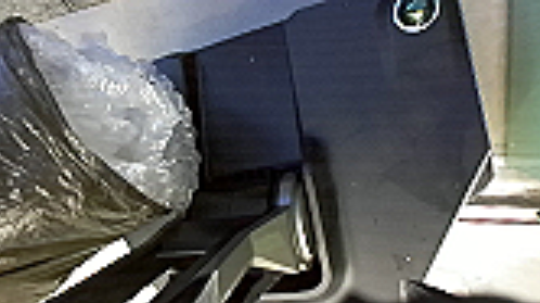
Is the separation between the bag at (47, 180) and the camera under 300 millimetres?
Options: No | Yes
Yes
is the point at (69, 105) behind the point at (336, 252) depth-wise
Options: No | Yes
No
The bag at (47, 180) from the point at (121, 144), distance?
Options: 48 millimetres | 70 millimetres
70 millimetres
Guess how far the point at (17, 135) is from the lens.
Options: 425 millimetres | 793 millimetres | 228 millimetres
228 millimetres
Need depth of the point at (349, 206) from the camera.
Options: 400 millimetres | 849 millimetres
400 millimetres
